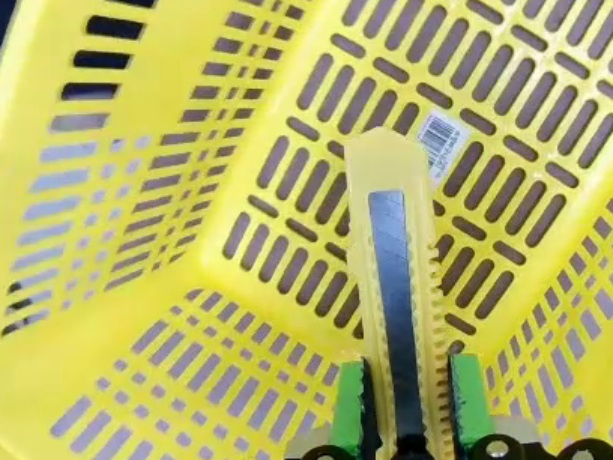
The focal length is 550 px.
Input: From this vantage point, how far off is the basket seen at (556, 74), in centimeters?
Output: About 26.1 centimeters.
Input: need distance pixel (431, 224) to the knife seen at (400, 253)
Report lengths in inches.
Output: Around 0.4 inches.
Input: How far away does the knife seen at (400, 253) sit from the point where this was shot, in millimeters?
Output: 136 millimeters from the camera.
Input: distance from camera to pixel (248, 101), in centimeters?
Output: The depth is 28.8 centimeters.
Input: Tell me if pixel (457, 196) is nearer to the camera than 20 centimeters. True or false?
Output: false
